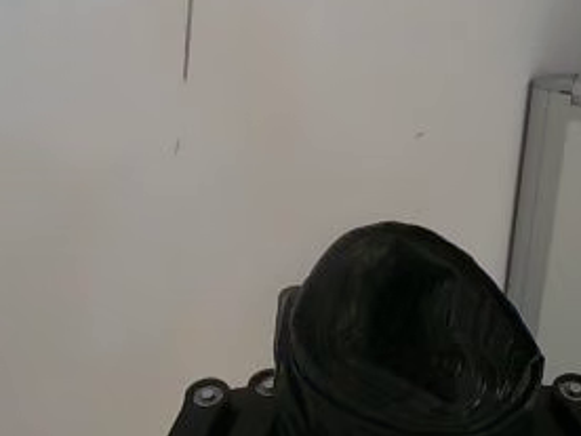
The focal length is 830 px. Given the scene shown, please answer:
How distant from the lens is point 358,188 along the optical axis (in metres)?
0.494

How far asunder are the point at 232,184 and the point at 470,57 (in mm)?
340

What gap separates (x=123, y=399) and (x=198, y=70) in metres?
0.133

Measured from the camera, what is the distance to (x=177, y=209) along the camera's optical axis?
1.130ft

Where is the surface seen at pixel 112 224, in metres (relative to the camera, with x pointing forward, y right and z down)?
(0.311, -0.065, 0.003)

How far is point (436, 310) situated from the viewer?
5.79 inches

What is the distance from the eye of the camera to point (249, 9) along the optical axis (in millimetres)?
350

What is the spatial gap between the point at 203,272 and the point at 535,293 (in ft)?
2.224

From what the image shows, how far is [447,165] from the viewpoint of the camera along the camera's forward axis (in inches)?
25.84

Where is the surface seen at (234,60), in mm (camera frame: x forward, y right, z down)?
(349, -22, -65)

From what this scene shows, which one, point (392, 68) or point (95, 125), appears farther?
point (392, 68)

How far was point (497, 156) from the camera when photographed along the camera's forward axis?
32.62 inches

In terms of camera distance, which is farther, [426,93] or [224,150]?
[426,93]

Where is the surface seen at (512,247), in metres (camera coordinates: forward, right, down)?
(0.972, 0.266, 0.035)

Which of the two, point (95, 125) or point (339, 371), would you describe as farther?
point (95, 125)

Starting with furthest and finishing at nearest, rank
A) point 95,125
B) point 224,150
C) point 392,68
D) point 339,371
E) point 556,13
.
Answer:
point 556,13 → point 392,68 → point 224,150 → point 95,125 → point 339,371

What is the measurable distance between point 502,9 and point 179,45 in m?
0.460

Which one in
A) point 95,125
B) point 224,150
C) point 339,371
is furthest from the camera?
point 224,150

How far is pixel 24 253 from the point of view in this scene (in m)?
0.273

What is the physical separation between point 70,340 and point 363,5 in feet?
0.808

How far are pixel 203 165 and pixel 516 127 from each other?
610 millimetres

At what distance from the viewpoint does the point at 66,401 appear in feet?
0.997

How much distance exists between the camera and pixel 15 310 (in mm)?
275
